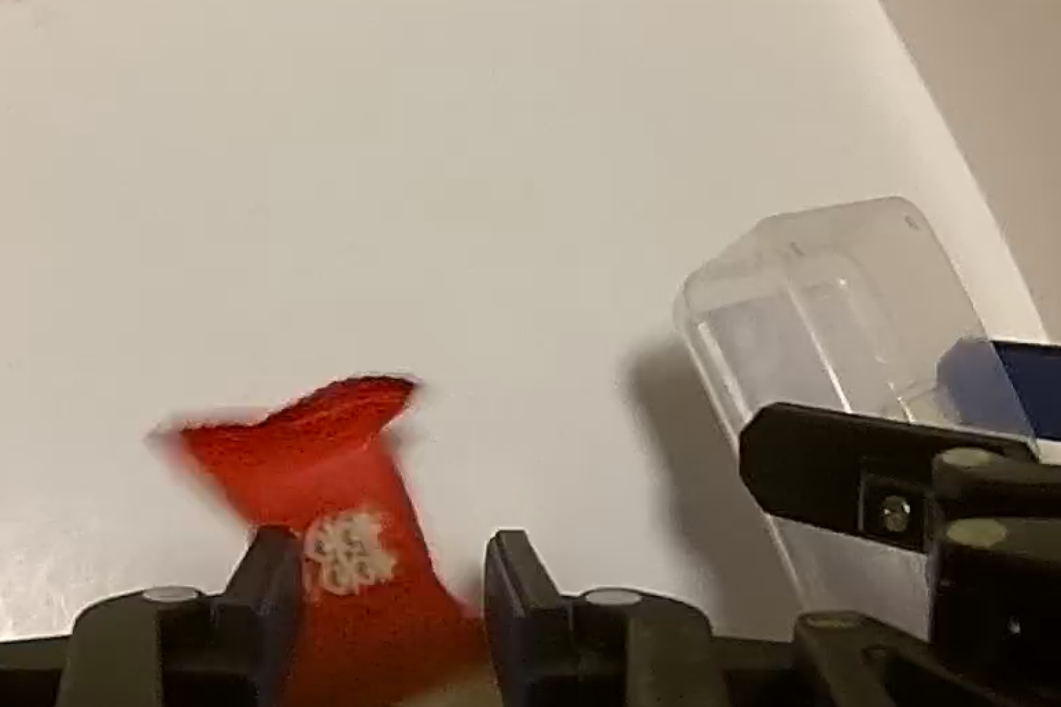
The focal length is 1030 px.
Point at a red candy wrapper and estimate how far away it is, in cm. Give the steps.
Location: (313, 470)
Endpoints: (289, 407), (404, 697)
Size in the image = √((404 - 289)² + (697 - 407)²) = 312 px
Actual size ≈ 5.7 cm
Depth = focal length × actual size / size in the image = 1030 × 5.7 / 312 = 18.8 cm
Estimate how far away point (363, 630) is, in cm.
17.2
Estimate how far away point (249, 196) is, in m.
0.226
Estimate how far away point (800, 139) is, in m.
0.270
